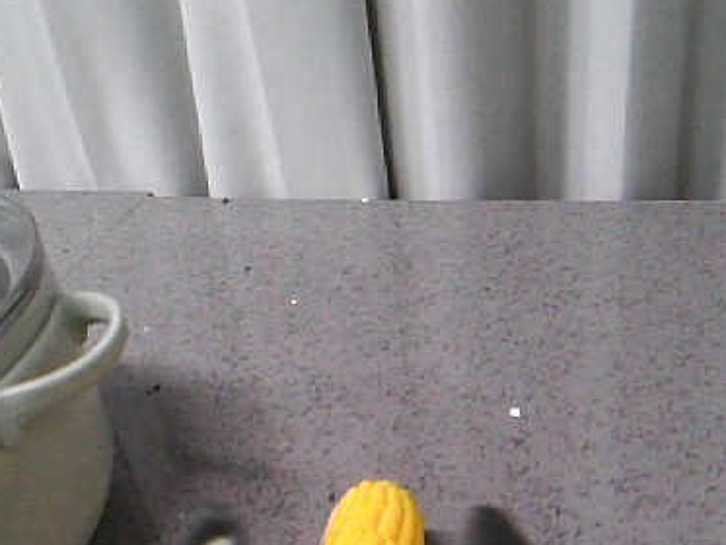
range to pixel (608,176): 693mm
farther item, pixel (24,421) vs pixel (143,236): Pixel (143,236)
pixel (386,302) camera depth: 600mm
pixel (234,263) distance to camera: 666mm
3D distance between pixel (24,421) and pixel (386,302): 292mm
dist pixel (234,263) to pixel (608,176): 275mm
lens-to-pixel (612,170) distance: 689mm
